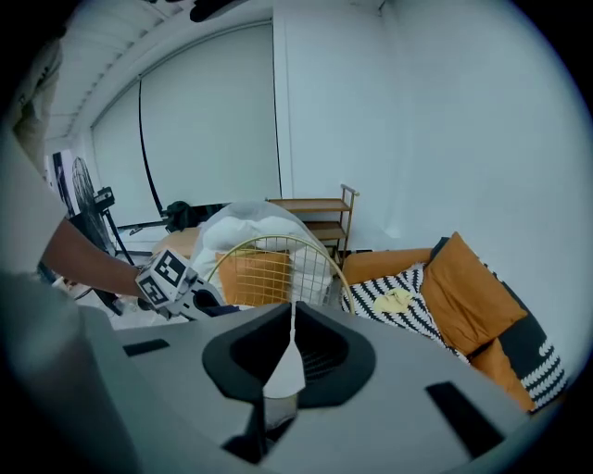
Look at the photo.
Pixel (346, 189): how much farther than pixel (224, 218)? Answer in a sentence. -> Compared with pixel (224, 218), pixel (346, 189) is farther from the lens by 37.1 cm.
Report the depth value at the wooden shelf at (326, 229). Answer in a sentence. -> The photo places the wooden shelf at (326, 229) at a depth of 117.5 cm.
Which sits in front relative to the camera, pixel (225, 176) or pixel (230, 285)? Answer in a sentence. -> Between pixel (225, 176) and pixel (230, 285), the lens is nearest to pixel (230, 285).
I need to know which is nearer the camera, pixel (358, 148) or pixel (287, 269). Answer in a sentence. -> Between pixel (358, 148) and pixel (287, 269), the one that comes first in depth is pixel (287, 269).
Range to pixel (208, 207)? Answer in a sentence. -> The depth of pixel (208, 207) is 149.0 cm.
